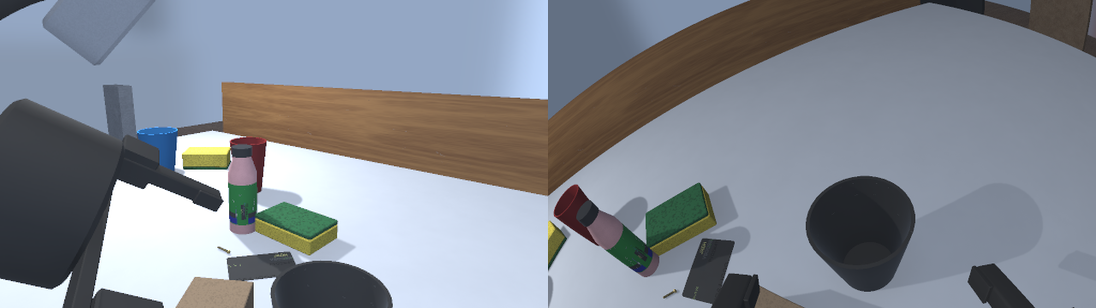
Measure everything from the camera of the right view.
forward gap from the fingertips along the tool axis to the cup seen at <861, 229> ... 13.9 cm
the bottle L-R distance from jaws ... 26.9 cm left
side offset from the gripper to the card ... 16.4 cm left
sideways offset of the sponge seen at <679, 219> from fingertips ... 21.7 cm left
